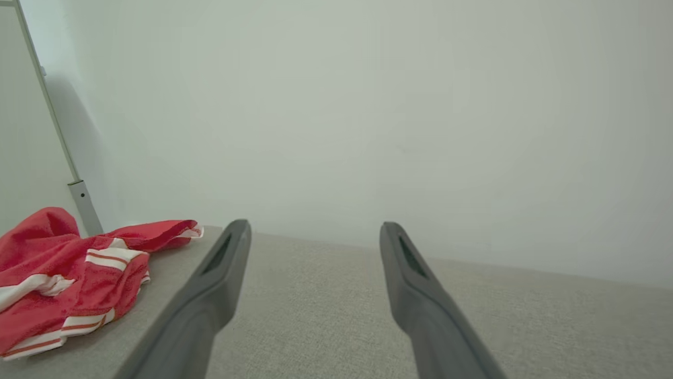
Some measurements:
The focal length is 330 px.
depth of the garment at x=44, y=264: 33 cm
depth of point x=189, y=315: 8 cm
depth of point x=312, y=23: 65 cm
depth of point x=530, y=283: 33 cm
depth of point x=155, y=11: 79 cm
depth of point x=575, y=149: 52 cm
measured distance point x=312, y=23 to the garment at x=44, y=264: 57 cm
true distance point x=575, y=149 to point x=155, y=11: 92 cm
